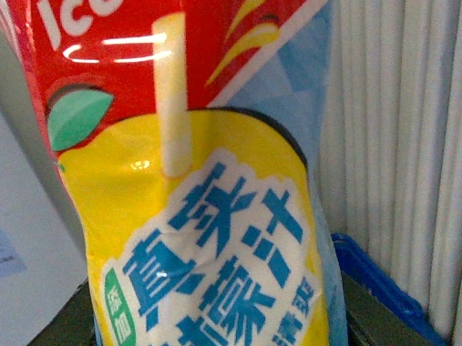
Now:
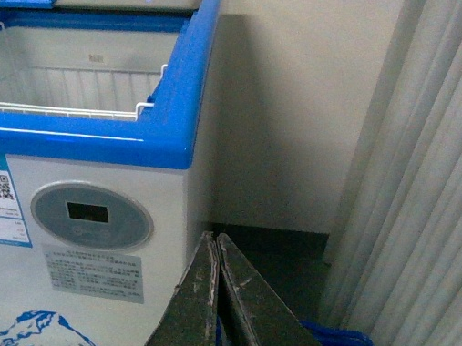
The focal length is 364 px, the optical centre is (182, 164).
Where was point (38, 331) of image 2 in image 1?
out of view
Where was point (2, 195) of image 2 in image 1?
out of view
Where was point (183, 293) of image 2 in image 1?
on the gripper
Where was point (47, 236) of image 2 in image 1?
out of view
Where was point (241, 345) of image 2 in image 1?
on the gripper
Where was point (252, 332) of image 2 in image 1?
on the gripper
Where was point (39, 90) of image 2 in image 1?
out of view
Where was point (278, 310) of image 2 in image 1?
on the gripper
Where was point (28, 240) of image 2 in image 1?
out of view
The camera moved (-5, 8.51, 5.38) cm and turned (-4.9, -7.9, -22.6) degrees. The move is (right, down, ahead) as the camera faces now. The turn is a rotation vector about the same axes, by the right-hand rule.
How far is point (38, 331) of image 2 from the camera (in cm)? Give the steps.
In image 1: out of view, so can't triangulate
Depth by eye ≈ 45.1 cm
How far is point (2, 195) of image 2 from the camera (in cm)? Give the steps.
In image 1: out of view, so can't triangulate
Depth by eye ≈ 33.3 cm
